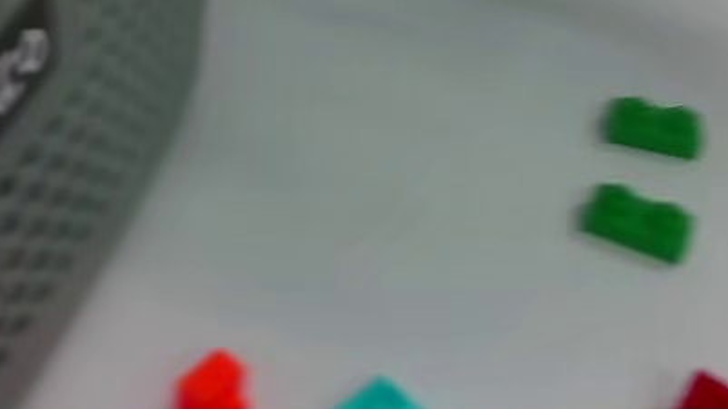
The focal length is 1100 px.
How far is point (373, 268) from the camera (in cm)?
32.4
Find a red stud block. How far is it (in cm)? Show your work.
Location: (211, 406)
Edge pixels: (177, 394), (242, 394)
Size in the image = 242 - 177 = 65 px
Actual size ≈ 1.6 cm
Depth = focal length * actual size / size in the image = 1100 * 1.6 / 65 = 27.1 cm
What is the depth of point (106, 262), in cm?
30.0
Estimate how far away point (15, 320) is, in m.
0.237
